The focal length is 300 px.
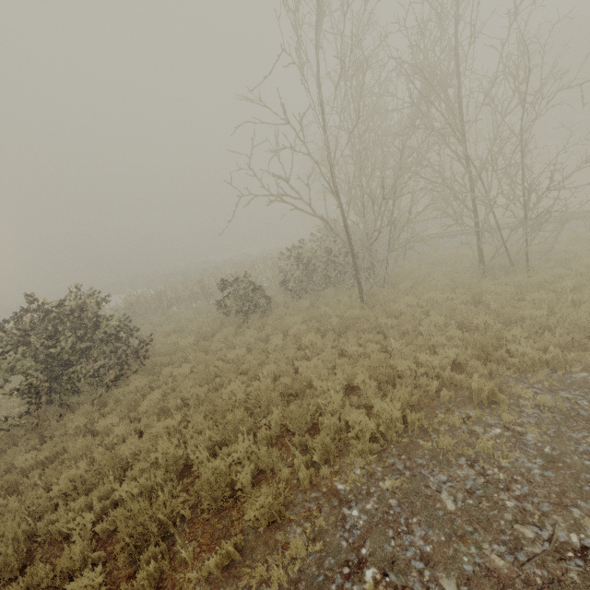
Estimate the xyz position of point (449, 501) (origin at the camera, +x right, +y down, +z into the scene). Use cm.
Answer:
(210, 280, 400)

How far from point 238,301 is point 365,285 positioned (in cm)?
580

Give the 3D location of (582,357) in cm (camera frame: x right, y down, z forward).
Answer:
(590, 128, 606)

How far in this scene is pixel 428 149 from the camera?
11.8 metres

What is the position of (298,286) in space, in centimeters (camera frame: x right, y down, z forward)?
(16, -43, 1441)

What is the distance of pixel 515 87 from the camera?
9.58 m

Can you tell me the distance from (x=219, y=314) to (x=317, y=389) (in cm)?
938

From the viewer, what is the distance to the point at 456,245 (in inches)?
684

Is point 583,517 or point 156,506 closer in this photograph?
point 583,517

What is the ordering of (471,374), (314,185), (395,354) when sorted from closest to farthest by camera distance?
(471,374) < (395,354) < (314,185)

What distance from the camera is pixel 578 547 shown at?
3227 millimetres

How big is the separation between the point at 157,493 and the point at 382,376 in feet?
16.1

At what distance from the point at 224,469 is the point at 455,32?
14532mm

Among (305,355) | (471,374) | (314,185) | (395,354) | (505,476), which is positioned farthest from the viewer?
(314,185)

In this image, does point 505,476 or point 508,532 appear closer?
point 508,532

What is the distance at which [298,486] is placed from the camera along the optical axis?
477 centimetres

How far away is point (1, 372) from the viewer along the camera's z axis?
729 cm

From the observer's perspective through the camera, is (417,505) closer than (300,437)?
Yes

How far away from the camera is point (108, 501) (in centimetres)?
514

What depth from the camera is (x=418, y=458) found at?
15.6 ft

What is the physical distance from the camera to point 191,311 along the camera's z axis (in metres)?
16.1

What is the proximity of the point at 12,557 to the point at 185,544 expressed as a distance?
2.51 metres
